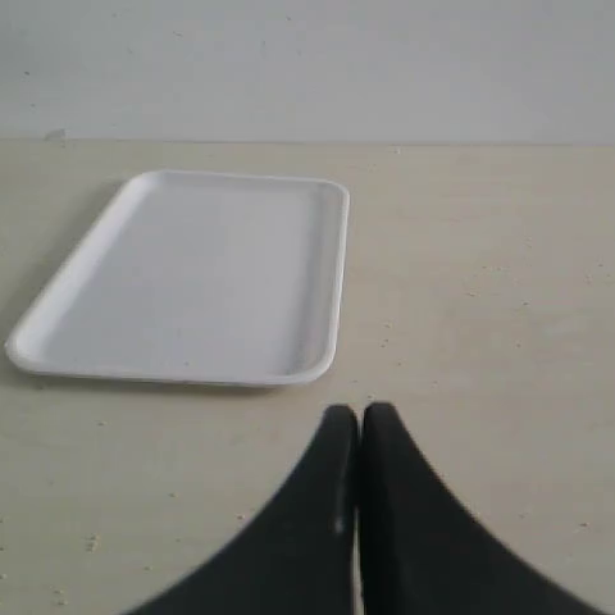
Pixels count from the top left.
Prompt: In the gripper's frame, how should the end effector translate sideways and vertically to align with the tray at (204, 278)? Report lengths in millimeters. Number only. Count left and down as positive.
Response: (+112, +88)

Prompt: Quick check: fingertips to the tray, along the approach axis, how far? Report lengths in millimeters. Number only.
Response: 330

